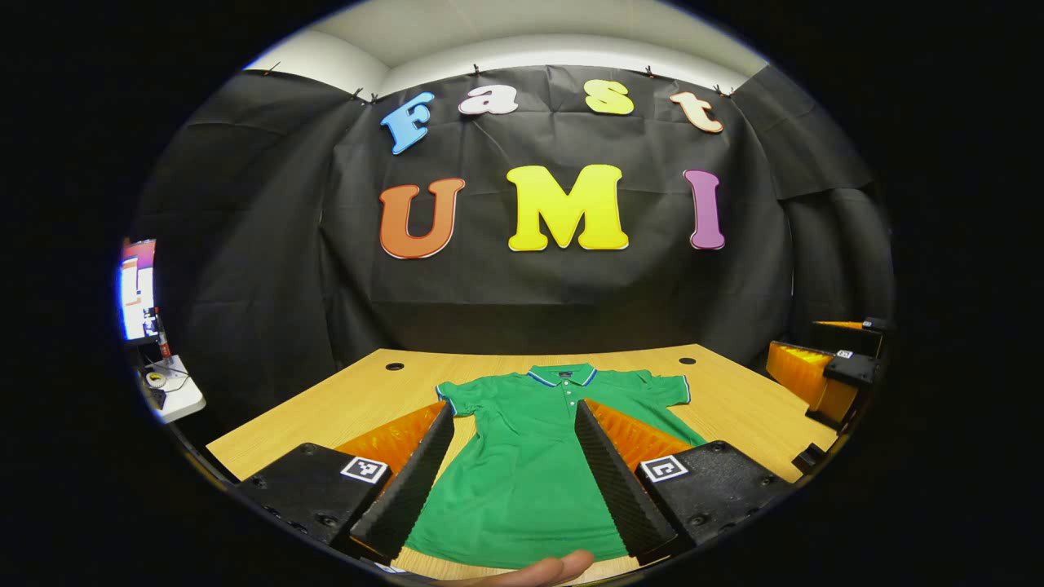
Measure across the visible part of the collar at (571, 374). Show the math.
Actual size: about 15.6 cm
Opposite edges: (529, 376), (595, 374)
Size in pixels = sqrt((595 - 529)^2 + (376 - 374)^2) = 66 px
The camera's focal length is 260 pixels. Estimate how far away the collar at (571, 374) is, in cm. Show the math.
Depth = focal length * actual size / size in pixels = 260 * 15.6 / 66 = 61.5 cm
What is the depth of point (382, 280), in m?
0.733
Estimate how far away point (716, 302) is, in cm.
64.8
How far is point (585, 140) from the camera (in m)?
0.649
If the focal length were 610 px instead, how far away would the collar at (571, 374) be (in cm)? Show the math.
Depth = focal length * actual size / size in pixels = 610 * 15.6 / 66 = 144.2 cm
